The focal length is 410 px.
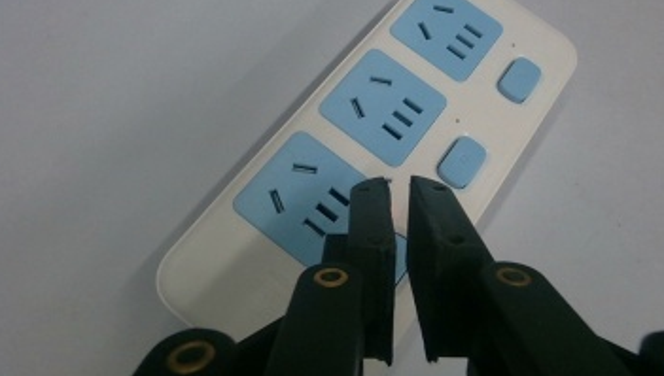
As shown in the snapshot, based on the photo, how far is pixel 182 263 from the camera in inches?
4.91

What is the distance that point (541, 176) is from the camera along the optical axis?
0.170 m

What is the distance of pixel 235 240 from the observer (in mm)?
127

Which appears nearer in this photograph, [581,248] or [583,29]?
[581,248]

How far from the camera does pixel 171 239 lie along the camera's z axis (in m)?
0.154

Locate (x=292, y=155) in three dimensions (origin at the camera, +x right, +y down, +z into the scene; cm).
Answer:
(-1.3, -1.0, 13.5)

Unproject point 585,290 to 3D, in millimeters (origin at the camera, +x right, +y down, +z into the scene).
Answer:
(102, 41, 158)

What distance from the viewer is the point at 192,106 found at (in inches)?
6.64

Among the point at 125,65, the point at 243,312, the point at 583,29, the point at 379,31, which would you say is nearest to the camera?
the point at 243,312

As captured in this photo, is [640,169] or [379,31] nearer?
[379,31]

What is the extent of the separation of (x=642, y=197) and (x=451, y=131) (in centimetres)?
10.2

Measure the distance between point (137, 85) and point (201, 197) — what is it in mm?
54

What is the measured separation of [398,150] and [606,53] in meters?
0.134

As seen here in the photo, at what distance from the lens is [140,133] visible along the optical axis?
0.164m

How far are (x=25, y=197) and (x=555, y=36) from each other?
209 mm

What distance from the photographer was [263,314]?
0.122 metres

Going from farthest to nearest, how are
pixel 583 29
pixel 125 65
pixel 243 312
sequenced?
1. pixel 583 29
2. pixel 125 65
3. pixel 243 312

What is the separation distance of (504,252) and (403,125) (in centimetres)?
6.8

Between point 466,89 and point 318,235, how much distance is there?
0.075 metres

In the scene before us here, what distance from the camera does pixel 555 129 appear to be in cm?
17.7

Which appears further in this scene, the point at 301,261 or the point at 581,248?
the point at 581,248

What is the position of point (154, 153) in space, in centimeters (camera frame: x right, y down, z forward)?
(-6.8, -1.3, 16.3)

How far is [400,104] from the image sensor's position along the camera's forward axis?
0.467 ft
